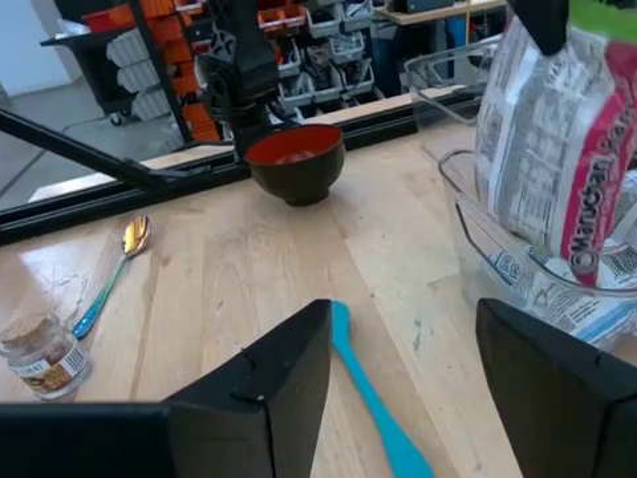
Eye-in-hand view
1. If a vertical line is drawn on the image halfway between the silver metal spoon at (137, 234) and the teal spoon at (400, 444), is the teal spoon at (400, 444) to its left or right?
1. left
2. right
2. right
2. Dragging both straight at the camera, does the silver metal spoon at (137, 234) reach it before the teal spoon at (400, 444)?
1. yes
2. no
2. no
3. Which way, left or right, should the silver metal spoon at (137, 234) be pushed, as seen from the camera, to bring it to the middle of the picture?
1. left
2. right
2. right
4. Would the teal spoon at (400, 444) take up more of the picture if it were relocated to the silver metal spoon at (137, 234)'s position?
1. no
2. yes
1. no
